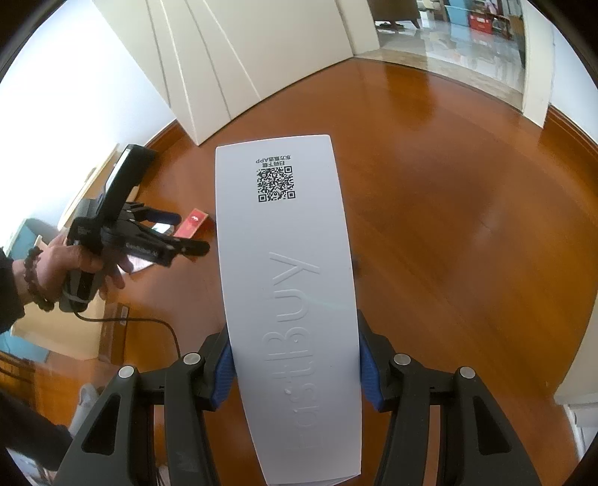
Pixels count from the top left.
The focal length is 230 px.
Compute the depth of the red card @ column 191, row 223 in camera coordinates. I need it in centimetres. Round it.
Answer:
Estimated at 39cm.
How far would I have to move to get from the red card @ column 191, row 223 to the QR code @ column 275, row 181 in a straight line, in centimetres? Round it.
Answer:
Roughly 35cm in a straight line.
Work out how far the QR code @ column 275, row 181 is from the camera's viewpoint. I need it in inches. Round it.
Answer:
About 4in.
